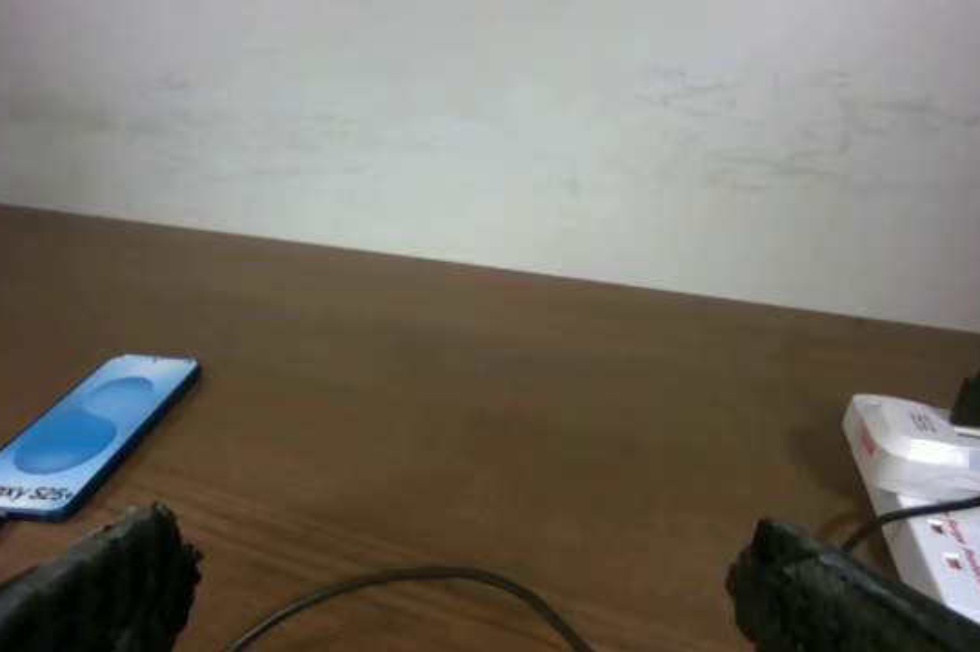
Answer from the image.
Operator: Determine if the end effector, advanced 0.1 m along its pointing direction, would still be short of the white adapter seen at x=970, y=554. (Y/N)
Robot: Y
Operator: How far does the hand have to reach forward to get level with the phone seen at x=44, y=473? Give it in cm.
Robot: approximately 20.1 cm
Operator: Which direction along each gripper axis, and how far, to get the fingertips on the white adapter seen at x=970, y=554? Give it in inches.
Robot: right: 9.4 in / down: 5.7 in / forward: 5.5 in
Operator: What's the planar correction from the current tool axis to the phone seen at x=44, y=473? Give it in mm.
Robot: left: 249 mm / down: 149 mm
